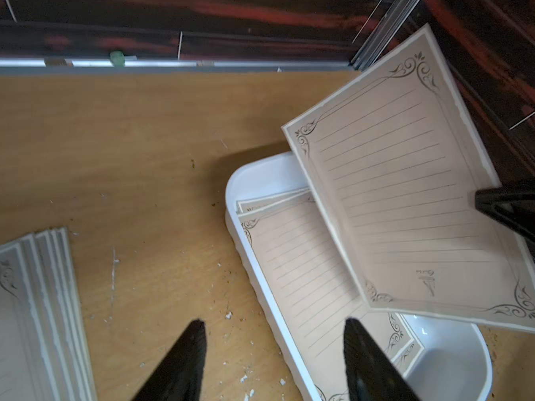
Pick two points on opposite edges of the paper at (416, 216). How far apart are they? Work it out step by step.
Actual size ~ 16.5 cm
Edge pixels: (340, 252), (497, 180)
Size in the image = sqrt((497 - 340)**2 + (252 - 180)**2) = 173 px
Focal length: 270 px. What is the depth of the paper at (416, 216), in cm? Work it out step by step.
Distance = focal length * actual size / size in the image = 270 * 16.5 / 173 = 25.8 cm
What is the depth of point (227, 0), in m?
0.44
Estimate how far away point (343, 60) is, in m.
0.71
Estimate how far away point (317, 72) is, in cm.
64.0
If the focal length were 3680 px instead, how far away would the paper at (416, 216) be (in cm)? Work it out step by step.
Distance = focal length * actual size / size in the image = 3680 * 16.5 / 173 = 351.0 cm
